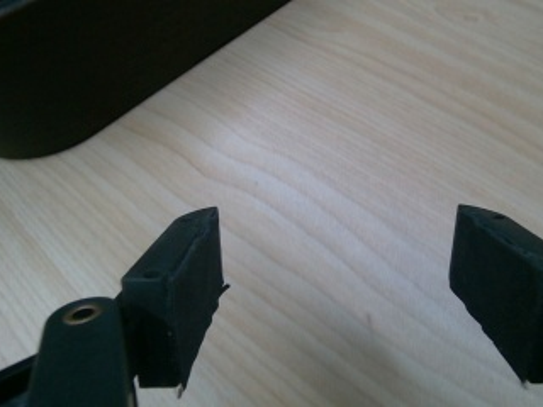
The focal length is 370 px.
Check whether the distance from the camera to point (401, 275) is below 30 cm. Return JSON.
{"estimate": true}

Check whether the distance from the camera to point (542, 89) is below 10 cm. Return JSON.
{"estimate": false}

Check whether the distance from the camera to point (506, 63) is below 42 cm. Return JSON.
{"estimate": true}

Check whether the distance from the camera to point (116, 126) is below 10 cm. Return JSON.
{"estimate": false}

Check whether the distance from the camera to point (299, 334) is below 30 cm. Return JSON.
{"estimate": true}

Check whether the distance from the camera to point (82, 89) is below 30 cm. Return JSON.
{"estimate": true}

